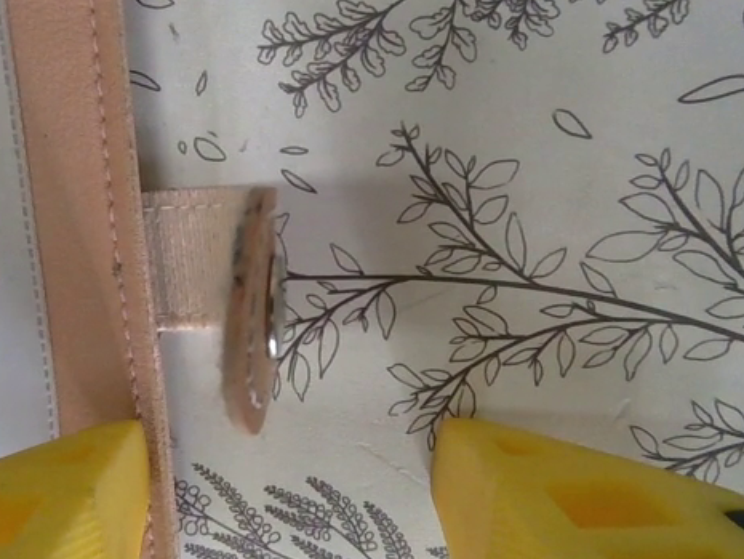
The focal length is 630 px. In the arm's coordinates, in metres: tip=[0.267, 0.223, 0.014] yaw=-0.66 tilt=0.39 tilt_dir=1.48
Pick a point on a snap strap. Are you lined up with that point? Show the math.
Snap strap: pixel (228, 293)
Going straight down, the gripper lands at: (300, 439)
Gap right in the image ≈ -0.010 m
Gap up in the image ≈ 0.023 m
Image right, in the arm's axes = (cos(yaw), sin(yaw)) = (cos(-0.66), sin(-0.66)) = (0.790, -0.613)
Image up, in the arm's axes = (-sin(yaw), cos(yaw)) = (0.613, 0.790)
Move = gap right × image right + gap up × image up = -0.010 × (0.790, -0.613) + 0.023 × (0.613, 0.790) = (0.006, 0.024) m
New position = tip + move = (0.267, 0.223) + (0.006, 0.024) = (0.273, 0.247) m
Length of the move = √(0.006² + 0.024²) = 0.025 m
Lined up (within 0.02 m)? 0.025 ≥ 0.02, so no
